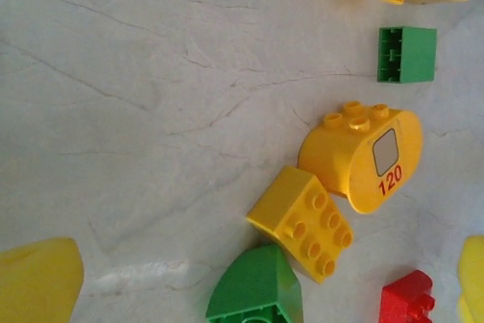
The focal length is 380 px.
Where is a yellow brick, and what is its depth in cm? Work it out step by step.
Position in the image: (296, 211)
Opposite edges: (284, 247), (330, 196)
Size in the image = √((330 - 284)² + (247 - 196)²) = 69 px
Physical size ≈ 3.0 cm
Distance from the camera = focal length × physical size / size in the image = 380 × 3.0 / 69 = 16.5 cm
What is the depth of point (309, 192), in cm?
16.6
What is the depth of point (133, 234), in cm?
13.7
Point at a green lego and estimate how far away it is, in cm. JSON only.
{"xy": [255, 301], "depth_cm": 14.7}
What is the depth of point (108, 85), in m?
0.125
